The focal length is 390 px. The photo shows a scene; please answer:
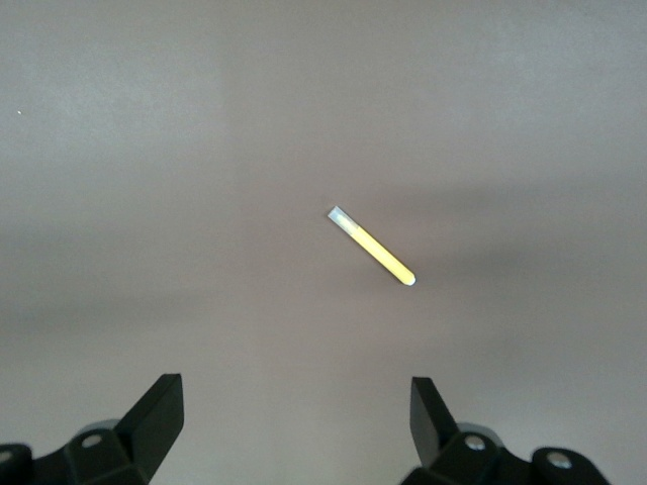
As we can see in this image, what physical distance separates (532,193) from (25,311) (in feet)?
2.035

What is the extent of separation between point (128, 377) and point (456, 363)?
0.427 m

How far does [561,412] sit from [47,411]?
2.297 ft

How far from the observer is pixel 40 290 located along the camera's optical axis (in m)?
0.460

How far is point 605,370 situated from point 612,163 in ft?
0.931

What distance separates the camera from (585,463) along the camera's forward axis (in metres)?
0.095

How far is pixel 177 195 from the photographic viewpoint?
437mm

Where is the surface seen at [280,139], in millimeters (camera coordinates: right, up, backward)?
(-49, 114, -426)

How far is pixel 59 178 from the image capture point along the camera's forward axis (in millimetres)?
425

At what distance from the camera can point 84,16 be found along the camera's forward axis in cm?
38.3

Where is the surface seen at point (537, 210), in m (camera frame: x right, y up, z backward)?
(0.252, 0.040, -0.463)

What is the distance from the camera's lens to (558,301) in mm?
499

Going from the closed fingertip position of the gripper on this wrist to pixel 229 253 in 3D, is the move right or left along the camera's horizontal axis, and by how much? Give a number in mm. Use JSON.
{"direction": "left", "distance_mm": 102}

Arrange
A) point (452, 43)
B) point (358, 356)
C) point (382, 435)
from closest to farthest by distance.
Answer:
point (452, 43) < point (358, 356) < point (382, 435)

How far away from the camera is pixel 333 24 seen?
396 millimetres

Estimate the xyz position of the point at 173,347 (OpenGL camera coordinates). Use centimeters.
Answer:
(-19.2, -13.0, -49.0)

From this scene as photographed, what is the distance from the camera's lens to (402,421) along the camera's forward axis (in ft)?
1.770

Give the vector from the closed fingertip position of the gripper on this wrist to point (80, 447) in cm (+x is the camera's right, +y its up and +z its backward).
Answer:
(-5.4, 0.6, 6.1)

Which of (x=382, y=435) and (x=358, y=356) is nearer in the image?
(x=358, y=356)

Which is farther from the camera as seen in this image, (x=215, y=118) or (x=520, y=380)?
(x=520, y=380)

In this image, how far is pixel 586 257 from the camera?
0.483 metres

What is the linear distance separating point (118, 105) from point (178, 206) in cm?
12.0

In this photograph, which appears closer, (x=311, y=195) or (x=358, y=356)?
(x=311, y=195)

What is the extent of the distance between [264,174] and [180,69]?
0.136 m

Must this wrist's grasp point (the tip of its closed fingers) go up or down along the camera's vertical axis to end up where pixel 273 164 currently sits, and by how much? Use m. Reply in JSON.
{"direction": "up", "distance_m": 0.148}

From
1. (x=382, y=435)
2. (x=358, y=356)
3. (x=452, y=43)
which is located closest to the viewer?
(x=452, y=43)

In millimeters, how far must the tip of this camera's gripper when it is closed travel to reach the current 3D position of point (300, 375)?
365
